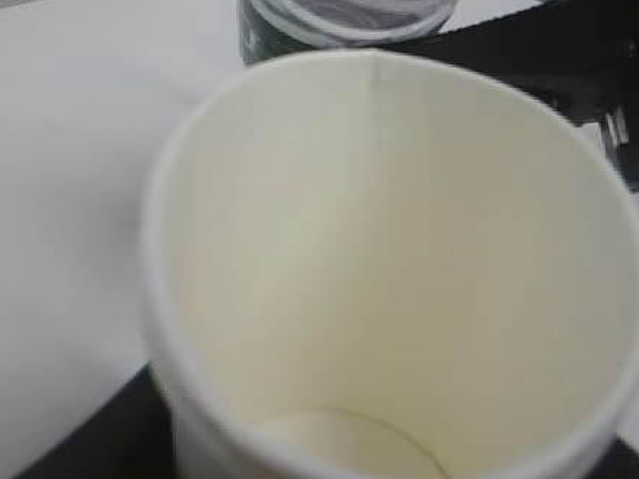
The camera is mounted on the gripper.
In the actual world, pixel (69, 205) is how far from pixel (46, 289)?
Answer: 4.7 cm.
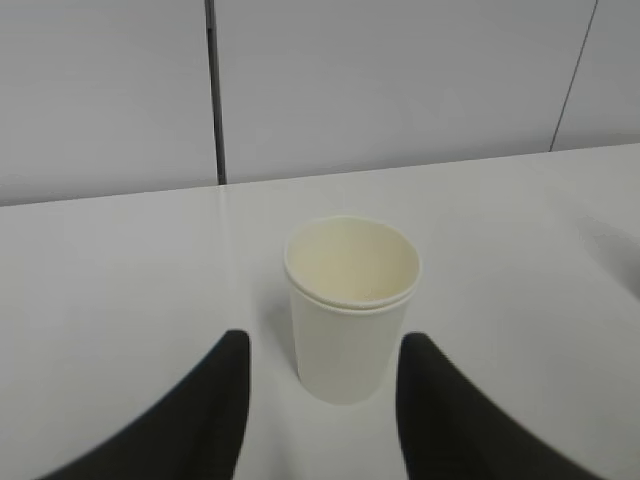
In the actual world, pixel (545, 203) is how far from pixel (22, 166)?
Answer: 47.6 cm.
